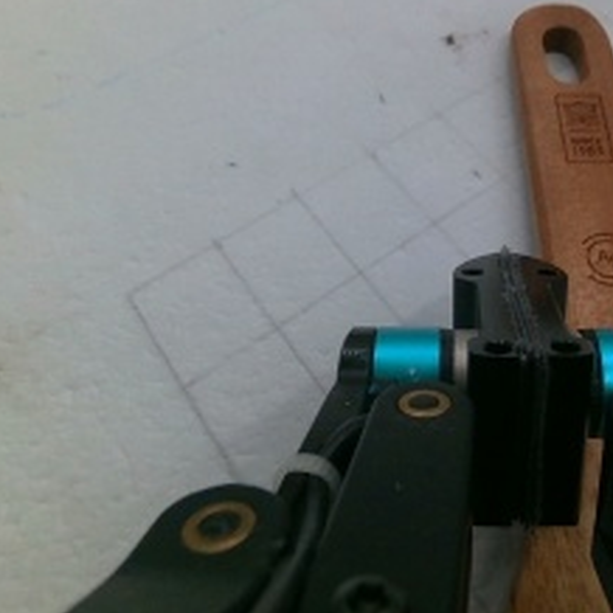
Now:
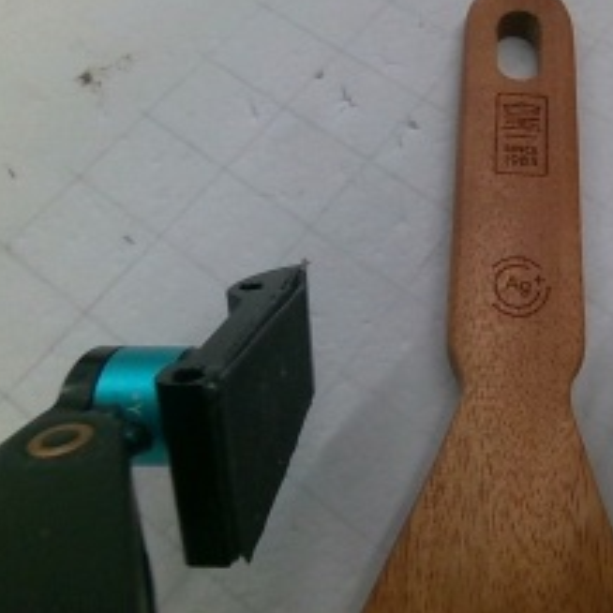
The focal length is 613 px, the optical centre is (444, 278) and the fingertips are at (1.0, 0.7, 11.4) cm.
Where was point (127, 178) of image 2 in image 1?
[479, 125]
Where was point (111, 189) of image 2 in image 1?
[464, 131]
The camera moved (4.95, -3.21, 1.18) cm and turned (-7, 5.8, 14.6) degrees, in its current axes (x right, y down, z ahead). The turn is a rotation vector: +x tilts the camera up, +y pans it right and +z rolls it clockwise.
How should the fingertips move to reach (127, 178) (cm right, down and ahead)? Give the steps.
In image 1: (479, 125)
Lens distortion: small
Without the rotation = (479, 125) rotated by (7, -5.8, -14.6) degrees = (366, 47)
Parallax in x = 366 - 127 = 239 px
Pixels from centre = 366 - 444 = -78 px
Depth = (focal length × move right - pixels from centre × move ahead) / parallax = (613 × 4.95 - (-78) × 1.18) / 239 = (3034.35 - (-92.04)) / 239 = 3126.39 / 239 = 13.1 cm
Right of the camera = (x - centre x) × depth / focal length = (127 - 444) × 13.1 / 613 = -6.8 cm
Down from the camera = (y - centre y) × depth / focal length = (178 - 278) × 13.1 / 613 = -2.1 cm
Offset = (right, down, depth) - fingertips = (-6.8, -2.1, 13.1) - (1.0, 0.7, 11.4) = (-7.8, -2.8, 1.7) cm
Between the fingers? no
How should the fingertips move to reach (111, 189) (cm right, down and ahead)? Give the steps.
In image 1: (464, 131)
Lens distortion: small
Without the rotation = (464, 131) rotated by (7, -5.8, -14.6) degrees = (353, 57)
Parallax in x = 353 - 111 = 242 px
Pixels from centre = 353 - 444 = -91 px
Depth = (focal length × move right - pixels from centre × move ahead) / parallax = (613 × 4.95 - (-91) × 1.18) / 242 = (3034.35 - (-107.38)) / 242 = 3141.73 / 242 = 13.0 cm
Right of the camera = (x - centre x) × depth / focal length = (111 - 444) × 13.0 / 613 = -7.1 cm
Down from the camera = (y - centre y) × depth / focal length = (189 - 278) × 13.0 / 613 = -1.9 cm
Offset = (right, down, depth) - fingertips = (-7.1, -1.9, 13.0) - (1.0, 0.7, 11.4) = (-8.1, -2.6, 1.6) cm
Between the fingers? no
